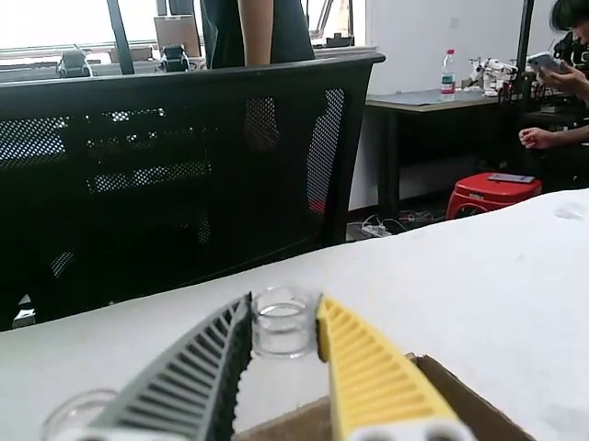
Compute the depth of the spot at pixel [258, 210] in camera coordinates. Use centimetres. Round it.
61cm
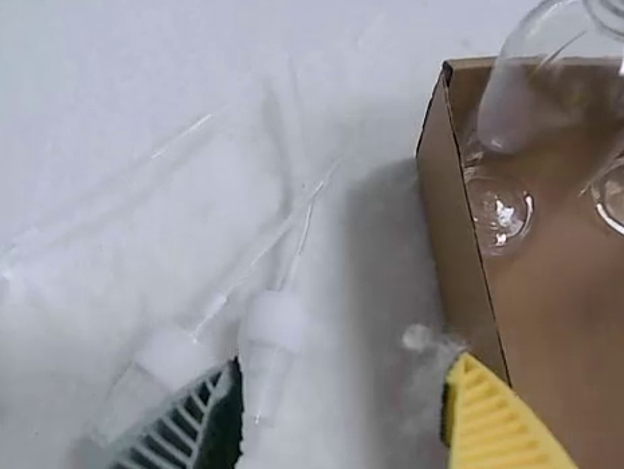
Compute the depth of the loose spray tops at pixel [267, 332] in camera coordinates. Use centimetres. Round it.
20cm
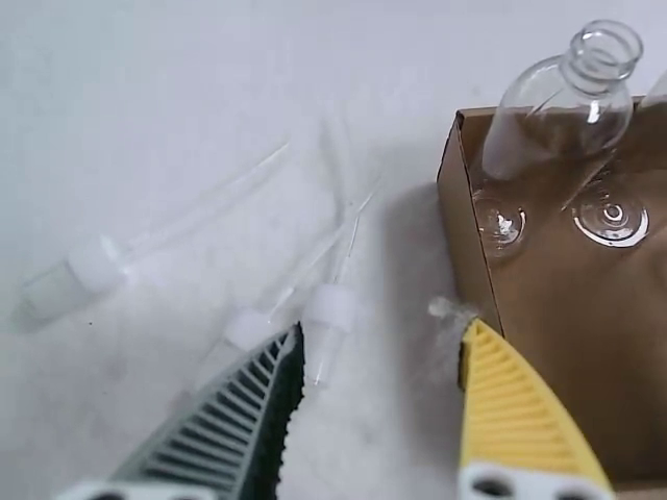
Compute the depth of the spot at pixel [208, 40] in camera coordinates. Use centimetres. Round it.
28cm
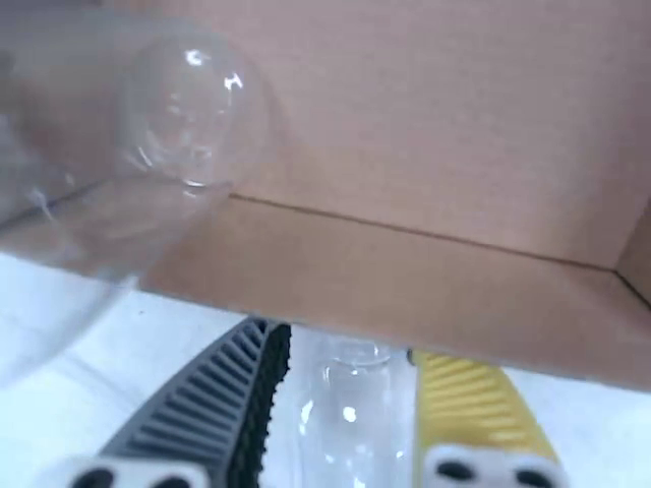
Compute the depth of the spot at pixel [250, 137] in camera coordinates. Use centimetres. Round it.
12cm
